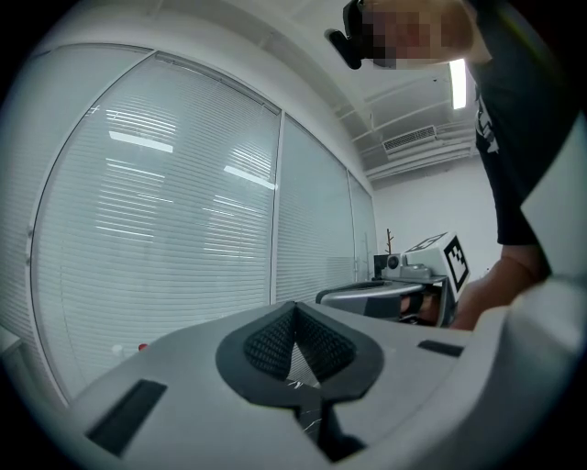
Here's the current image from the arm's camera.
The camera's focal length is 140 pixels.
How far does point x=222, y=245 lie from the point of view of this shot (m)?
0.558 m.
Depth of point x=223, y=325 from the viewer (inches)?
2.7 in.
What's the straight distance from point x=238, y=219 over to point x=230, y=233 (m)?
0.075 m.
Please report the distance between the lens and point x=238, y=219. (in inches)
24.4 in.
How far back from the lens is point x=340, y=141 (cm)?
163.2 cm.
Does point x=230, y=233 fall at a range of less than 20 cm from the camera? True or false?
False.
